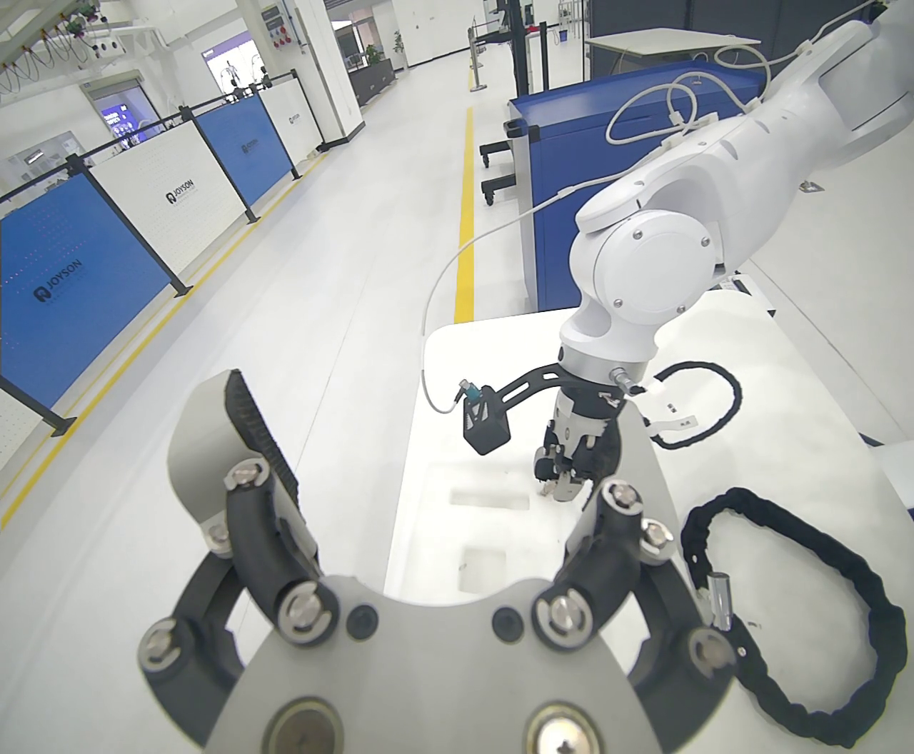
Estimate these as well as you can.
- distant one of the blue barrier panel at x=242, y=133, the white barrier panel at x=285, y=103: the white barrier panel
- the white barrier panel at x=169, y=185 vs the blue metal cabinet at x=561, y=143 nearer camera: the blue metal cabinet
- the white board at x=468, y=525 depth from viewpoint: 409 mm
